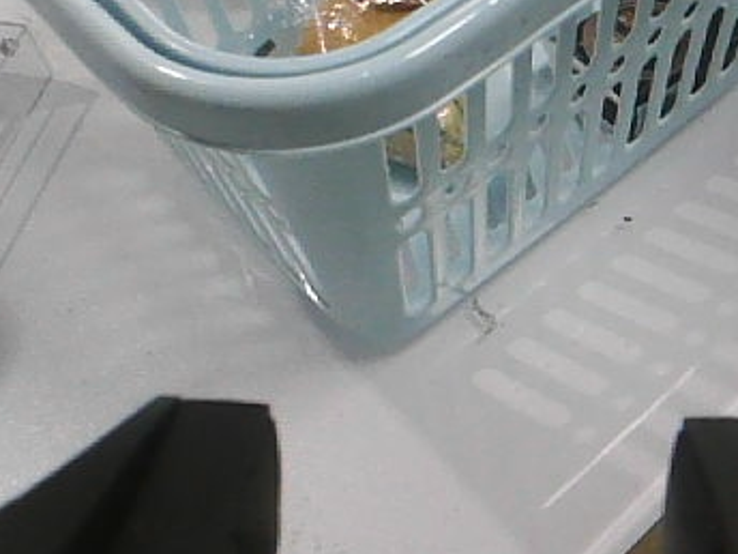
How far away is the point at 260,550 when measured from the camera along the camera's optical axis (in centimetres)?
11.0

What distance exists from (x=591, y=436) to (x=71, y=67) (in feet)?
1.029

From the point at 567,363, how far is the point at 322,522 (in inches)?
4.29

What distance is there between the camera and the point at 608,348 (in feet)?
1.326

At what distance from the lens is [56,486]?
96 mm

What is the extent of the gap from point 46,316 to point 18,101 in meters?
0.127

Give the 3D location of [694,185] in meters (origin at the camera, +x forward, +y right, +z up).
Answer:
(0.438, 0.139, 0.039)

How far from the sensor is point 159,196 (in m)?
0.478

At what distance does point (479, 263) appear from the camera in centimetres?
40.2

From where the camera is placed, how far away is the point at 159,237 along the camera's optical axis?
466 millimetres

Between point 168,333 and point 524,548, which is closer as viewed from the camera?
point 524,548

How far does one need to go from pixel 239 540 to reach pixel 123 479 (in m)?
0.012

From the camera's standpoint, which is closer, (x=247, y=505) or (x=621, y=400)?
(x=247, y=505)

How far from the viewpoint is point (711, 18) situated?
40.4cm

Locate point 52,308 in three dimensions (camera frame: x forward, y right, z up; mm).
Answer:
(455, -130, -12)

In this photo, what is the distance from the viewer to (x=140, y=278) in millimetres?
456

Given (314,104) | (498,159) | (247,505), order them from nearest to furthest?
1. (247,505)
2. (314,104)
3. (498,159)
